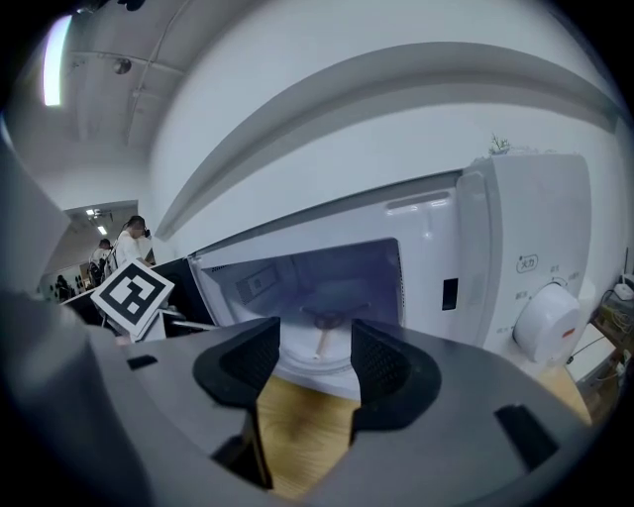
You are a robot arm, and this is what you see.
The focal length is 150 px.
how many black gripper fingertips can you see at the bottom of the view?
there are two black gripper fingertips.
What is the distance between the camera and pixel (359, 304), in centimetres? Round it.
Around 31 centimeters.
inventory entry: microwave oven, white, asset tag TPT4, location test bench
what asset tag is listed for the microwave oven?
it's TPT4
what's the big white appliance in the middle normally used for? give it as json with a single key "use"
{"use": "heating up food"}
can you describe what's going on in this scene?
a gripper with dark fingertips is facing a white microwave whose door is open, with its inside in view. a black and white square marker sits off to the left, and some people are in the background of what looks like an indoor room with white walls.
How far are pixel (328, 113) and the spot at (320, 355) from each other, in centimetres? Round it.
Around 77 centimeters.
